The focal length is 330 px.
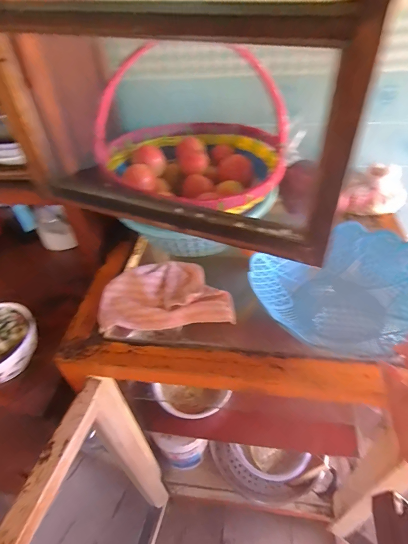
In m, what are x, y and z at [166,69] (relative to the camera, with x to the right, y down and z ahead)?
(-0.078, -0.421, 0.679)

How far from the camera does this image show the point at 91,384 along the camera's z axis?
0.521 metres

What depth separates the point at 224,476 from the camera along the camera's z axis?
1.028m

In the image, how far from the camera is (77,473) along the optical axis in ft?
4.279

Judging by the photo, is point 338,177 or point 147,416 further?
point 147,416

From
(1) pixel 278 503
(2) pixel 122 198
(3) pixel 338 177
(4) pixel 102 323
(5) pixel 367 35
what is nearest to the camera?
(5) pixel 367 35

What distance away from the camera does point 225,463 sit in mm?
1036

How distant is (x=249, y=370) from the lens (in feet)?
1.597

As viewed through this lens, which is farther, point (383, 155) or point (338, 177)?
point (383, 155)

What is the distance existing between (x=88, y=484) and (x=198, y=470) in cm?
52.8

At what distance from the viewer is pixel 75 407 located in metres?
0.493

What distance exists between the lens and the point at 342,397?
46.3 centimetres

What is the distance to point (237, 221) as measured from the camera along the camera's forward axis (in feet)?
1.387

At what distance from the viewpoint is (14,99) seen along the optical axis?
42.5 cm

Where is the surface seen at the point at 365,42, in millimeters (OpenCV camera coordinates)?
(125, -177, 252)

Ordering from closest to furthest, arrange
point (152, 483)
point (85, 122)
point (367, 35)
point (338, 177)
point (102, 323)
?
point (367, 35) < point (338, 177) < point (102, 323) < point (85, 122) < point (152, 483)

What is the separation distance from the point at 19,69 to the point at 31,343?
1.343 feet

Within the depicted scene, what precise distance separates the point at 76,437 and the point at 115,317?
184mm

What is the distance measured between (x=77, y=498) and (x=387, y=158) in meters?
1.508

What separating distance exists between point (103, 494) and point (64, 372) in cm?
98.6

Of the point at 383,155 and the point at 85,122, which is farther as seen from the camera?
the point at 383,155

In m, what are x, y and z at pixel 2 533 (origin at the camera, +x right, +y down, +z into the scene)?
(-0.239, 0.310, 0.388)

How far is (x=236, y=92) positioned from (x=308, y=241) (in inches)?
19.60
